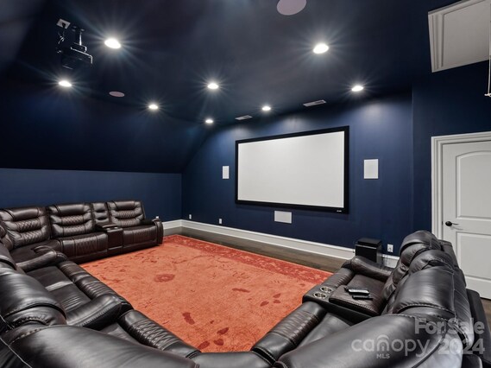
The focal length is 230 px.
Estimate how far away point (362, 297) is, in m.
1.725
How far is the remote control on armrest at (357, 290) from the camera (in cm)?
177.8
